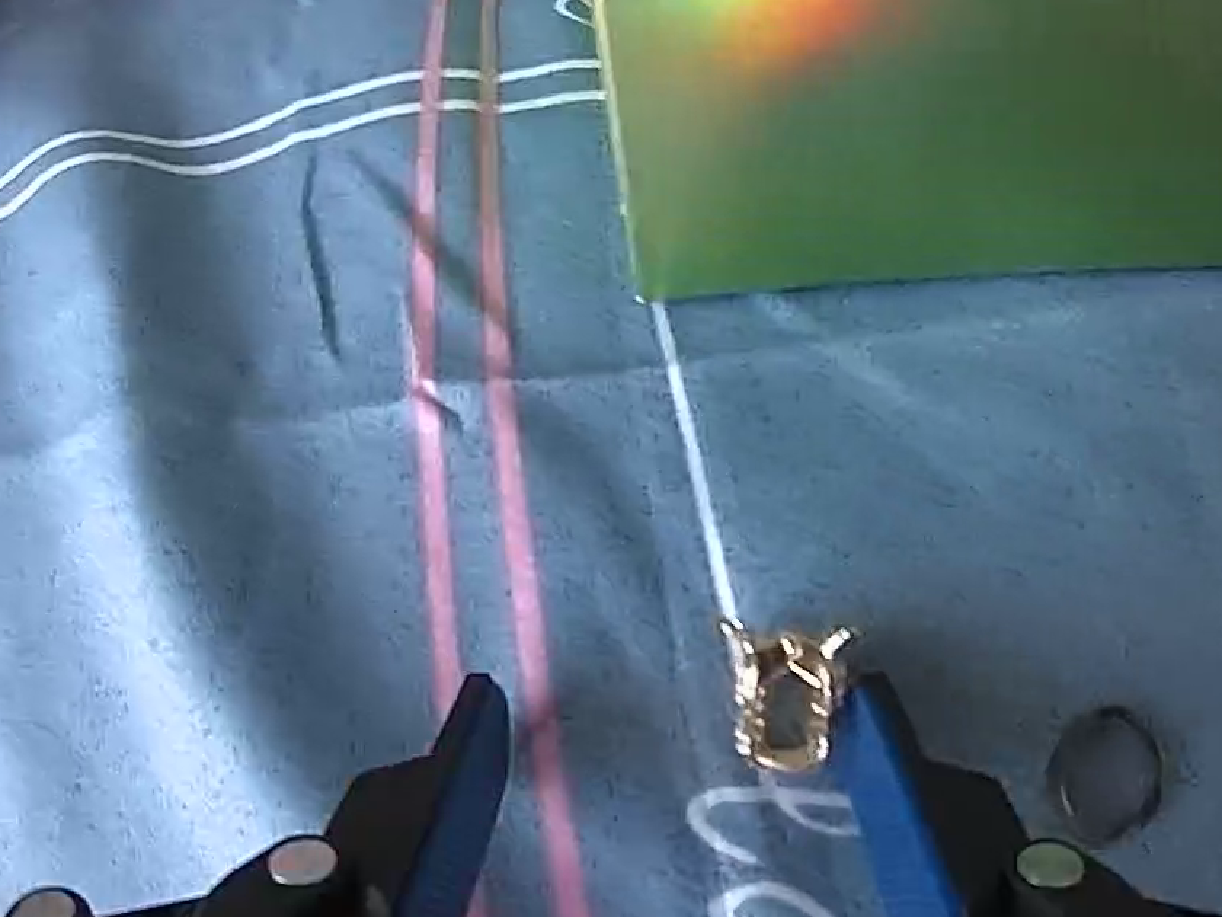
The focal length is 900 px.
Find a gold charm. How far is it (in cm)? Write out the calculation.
Location: (760, 657)
Edges: (777, 772), (787, 631)
Span in pixels = √((787 − 777)² + (772 − 631)²) = 141 px
Physical span ≈ 2.1 cm
Distance = focal length × physical span ÷ span in pixels = 900 × 2.1 ÷ 141 = 13.4 cm
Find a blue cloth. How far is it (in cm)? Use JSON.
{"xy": [98, 498], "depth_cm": 15.4}
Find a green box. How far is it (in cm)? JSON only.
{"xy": [825, 111], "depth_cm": 12.6}
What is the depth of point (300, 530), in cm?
14.9
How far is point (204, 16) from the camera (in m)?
0.25
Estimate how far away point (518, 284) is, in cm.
17.3
